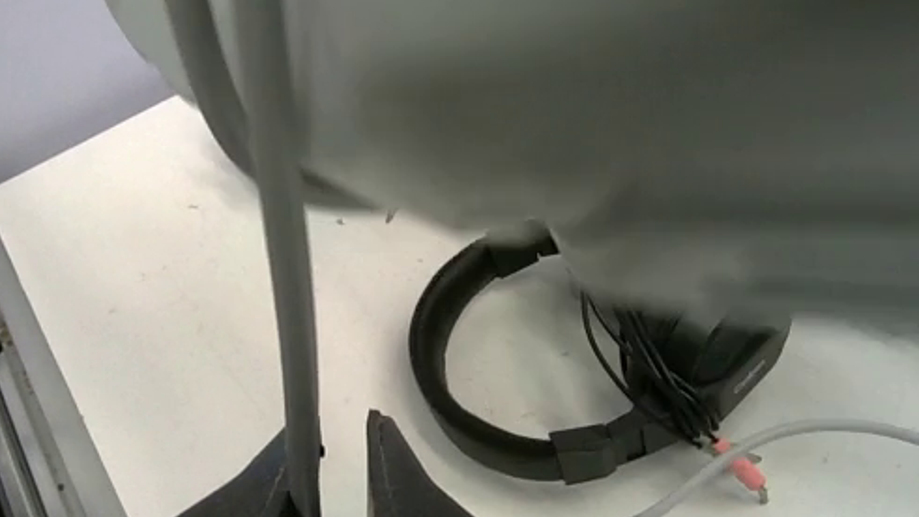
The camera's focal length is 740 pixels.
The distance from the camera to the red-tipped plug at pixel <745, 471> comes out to 31.8 centimetres.
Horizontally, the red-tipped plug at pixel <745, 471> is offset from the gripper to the right.
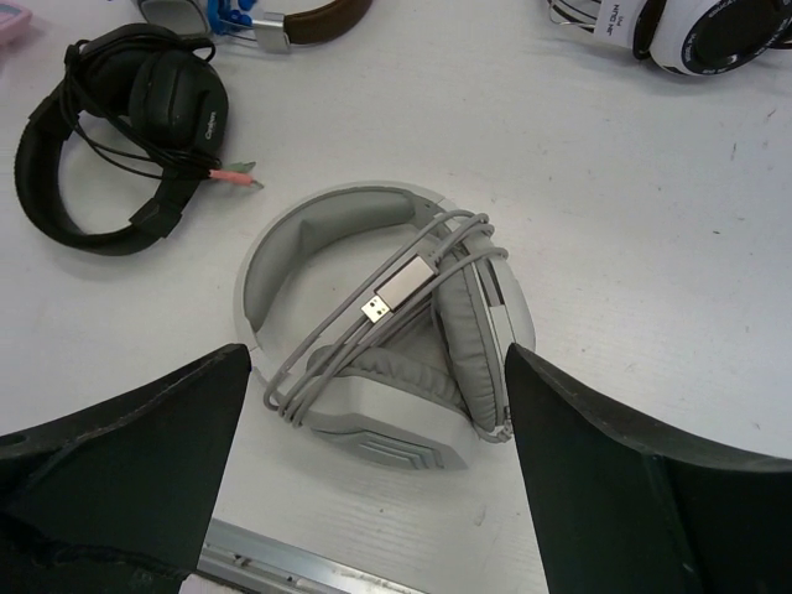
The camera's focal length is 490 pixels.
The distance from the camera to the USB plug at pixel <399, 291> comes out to 26.9 centimetres.
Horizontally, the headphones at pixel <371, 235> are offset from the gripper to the left.
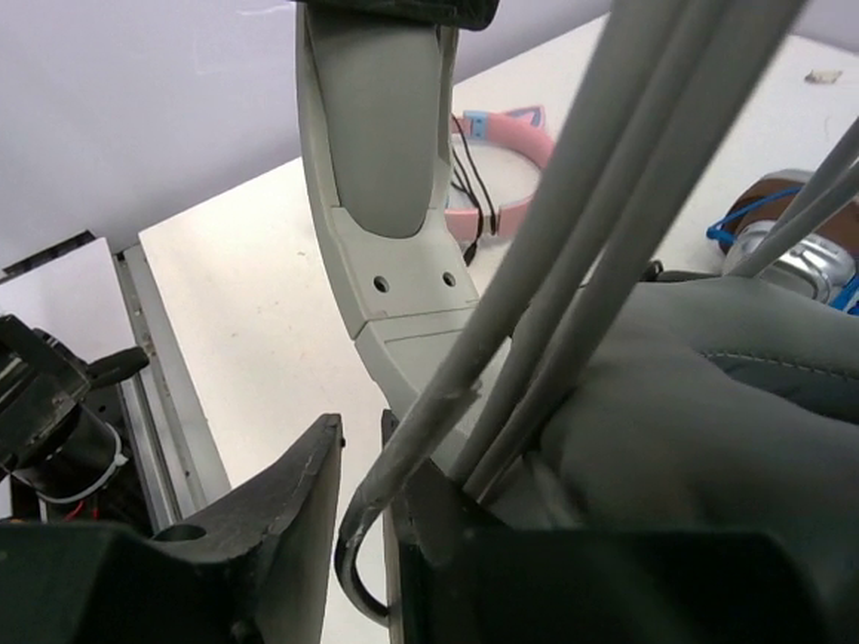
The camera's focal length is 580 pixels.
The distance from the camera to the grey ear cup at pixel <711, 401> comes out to 8.3 centimetres.
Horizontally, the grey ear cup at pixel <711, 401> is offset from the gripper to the right.
